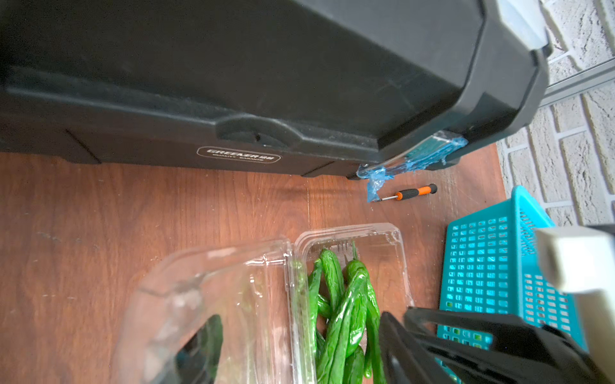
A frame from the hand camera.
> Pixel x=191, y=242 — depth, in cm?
roughly 18.1 centimetres
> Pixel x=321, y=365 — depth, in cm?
roughly 19.7 centimetres
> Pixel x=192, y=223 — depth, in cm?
roughly 18.3 centimetres
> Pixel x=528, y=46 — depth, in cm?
roughly 11.6 centimetres
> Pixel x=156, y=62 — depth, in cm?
roughly 7.4 centimetres
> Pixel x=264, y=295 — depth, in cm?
roughly 20.5 centimetres
